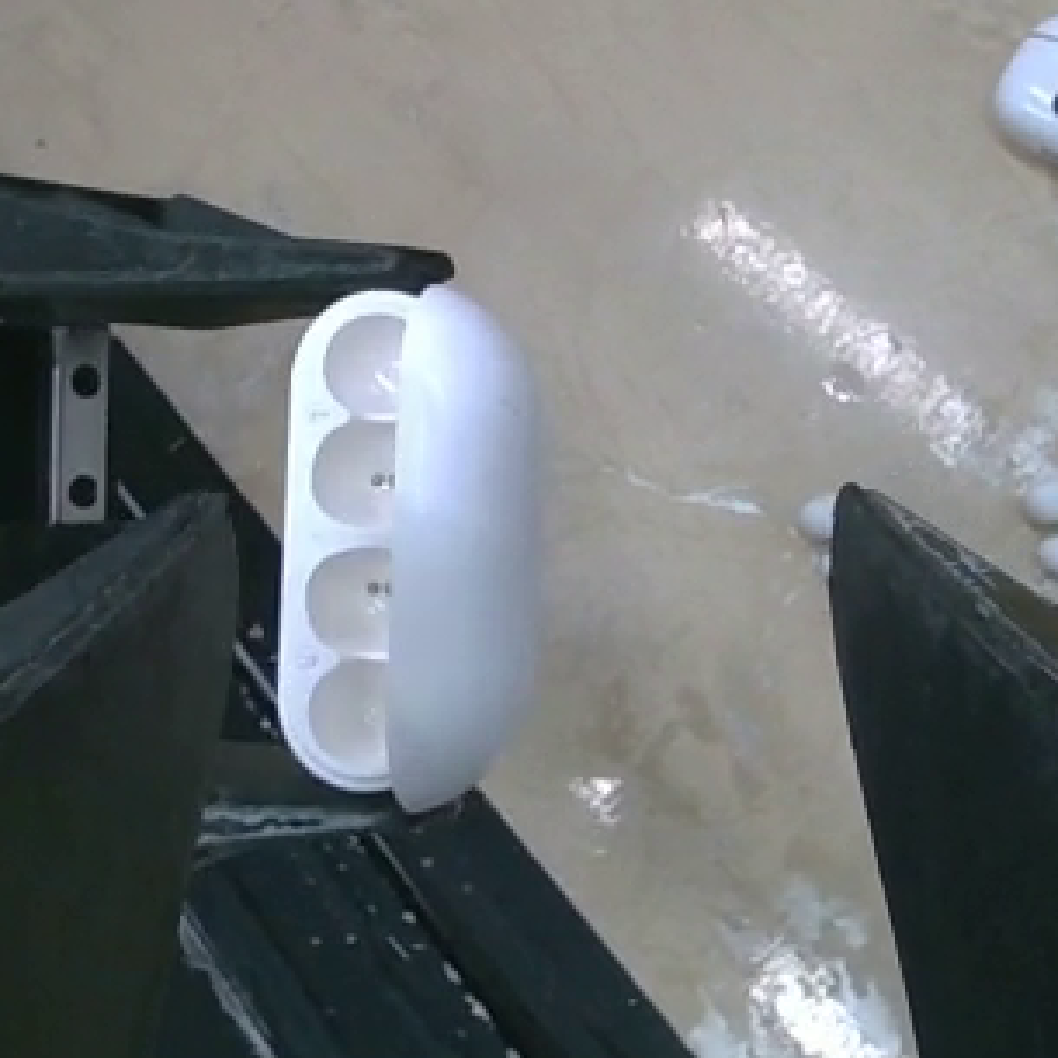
I'm curious how long the white charging case at x=411, y=646 is. Measure in millimetres. Return JSON. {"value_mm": 66}
How wide is the white charging case at x=411, y=646 where the fingers would close on it, in millimetres? Return JSON. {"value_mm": 34}
Estimate the camera's range to the white charging case at x=411, y=646. Measure in millimetres. Return JSON. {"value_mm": 165}
